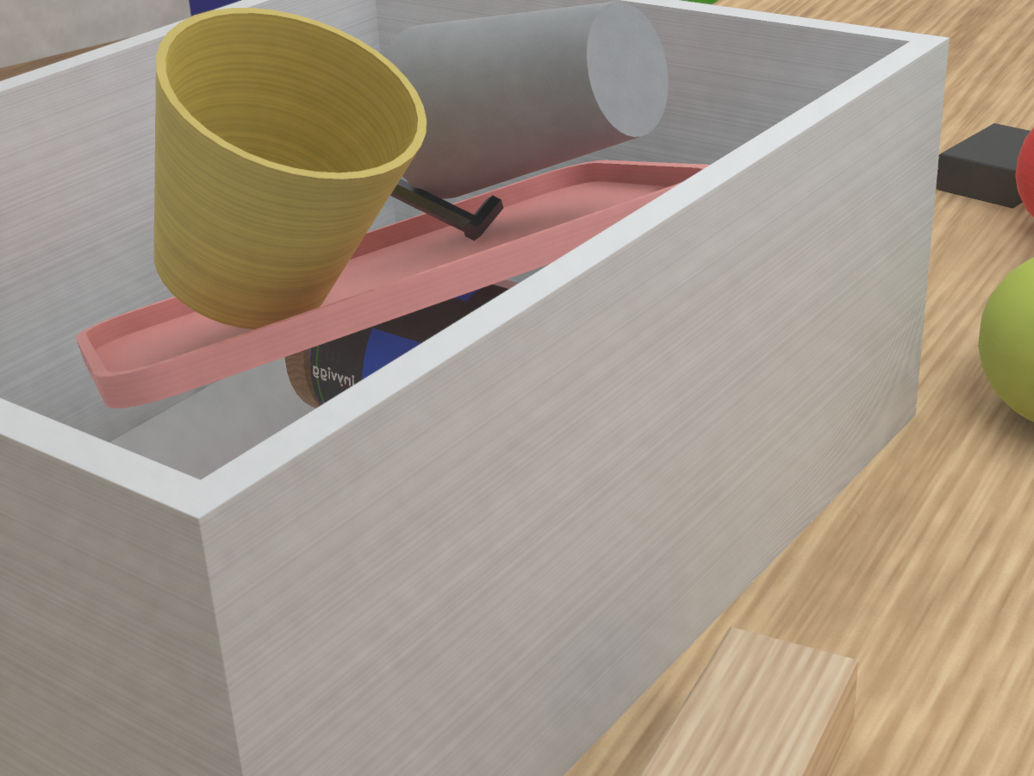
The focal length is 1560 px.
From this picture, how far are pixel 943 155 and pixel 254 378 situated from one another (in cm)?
42.7

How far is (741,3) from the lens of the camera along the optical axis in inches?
50.93

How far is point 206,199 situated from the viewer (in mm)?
491

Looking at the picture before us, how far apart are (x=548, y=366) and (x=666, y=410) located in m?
0.08

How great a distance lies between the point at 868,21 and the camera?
123.1cm

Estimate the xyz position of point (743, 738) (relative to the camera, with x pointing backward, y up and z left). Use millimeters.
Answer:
(-468, -105, -68)

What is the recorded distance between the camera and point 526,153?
57.9 centimetres

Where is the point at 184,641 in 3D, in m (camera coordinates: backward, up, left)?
(-0.357, -0.058, 0.076)

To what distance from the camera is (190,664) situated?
0.36 m

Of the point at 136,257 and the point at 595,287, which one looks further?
the point at 136,257

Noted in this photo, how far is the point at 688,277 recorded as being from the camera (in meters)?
0.48

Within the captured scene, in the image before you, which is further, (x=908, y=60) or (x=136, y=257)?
(x=136, y=257)

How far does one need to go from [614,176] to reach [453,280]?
151 millimetres

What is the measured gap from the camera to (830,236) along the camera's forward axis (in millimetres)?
565

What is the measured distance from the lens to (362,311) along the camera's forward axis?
1.696 feet

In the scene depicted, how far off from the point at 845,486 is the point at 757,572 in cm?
7.5

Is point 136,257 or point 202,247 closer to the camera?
point 202,247
